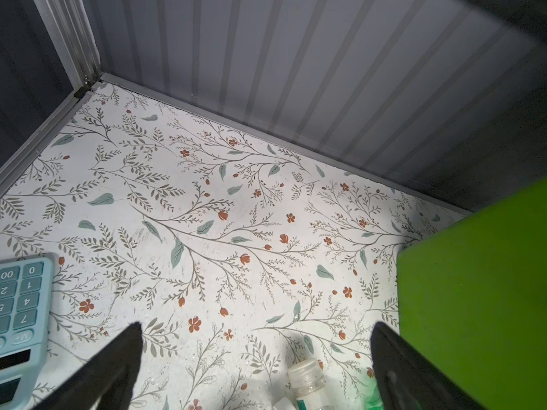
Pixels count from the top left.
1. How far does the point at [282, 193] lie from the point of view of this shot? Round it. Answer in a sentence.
The distance between the lens and the point at [282, 193] is 42 cm.
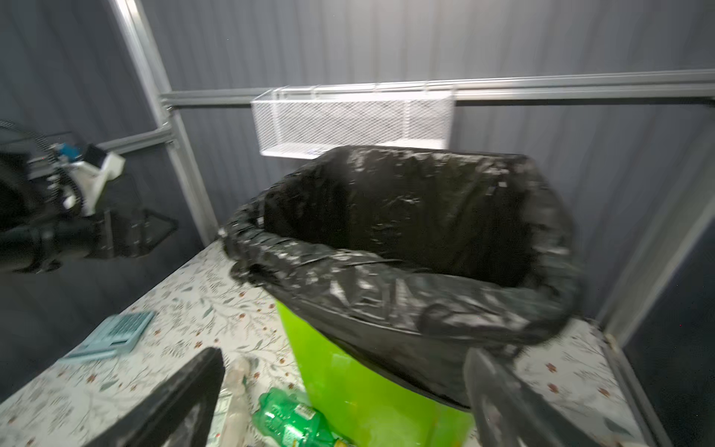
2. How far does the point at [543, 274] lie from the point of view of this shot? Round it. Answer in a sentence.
The distance between the lens and the point at [543, 274] is 17 cm.
